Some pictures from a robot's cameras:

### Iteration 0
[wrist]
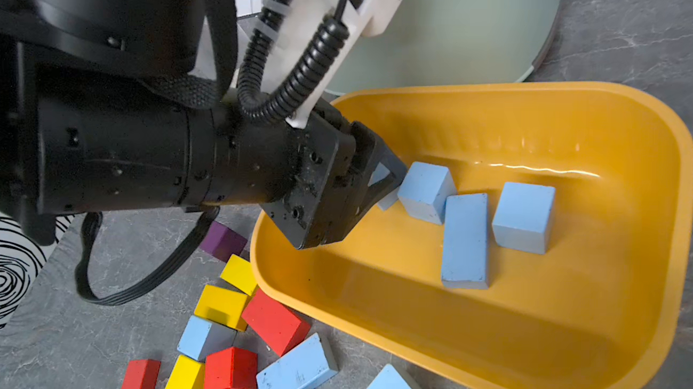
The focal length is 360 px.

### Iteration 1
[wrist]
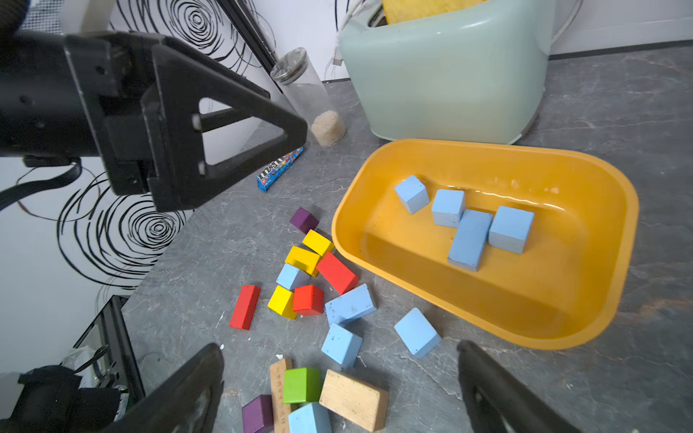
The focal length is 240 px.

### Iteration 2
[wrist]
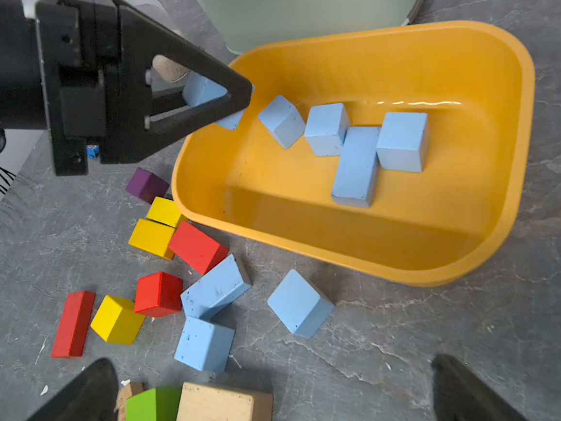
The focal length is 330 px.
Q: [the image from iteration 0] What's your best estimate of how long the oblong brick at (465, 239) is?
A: Along its longest axis, the oblong brick at (465, 239) measures 62 millimetres.
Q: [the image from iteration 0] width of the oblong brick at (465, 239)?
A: The width of the oblong brick at (465, 239) is 29 millimetres.
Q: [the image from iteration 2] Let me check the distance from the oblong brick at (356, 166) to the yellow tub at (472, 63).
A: The oblong brick at (356, 166) and the yellow tub at (472, 63) sit about 100 millimetres from each other.
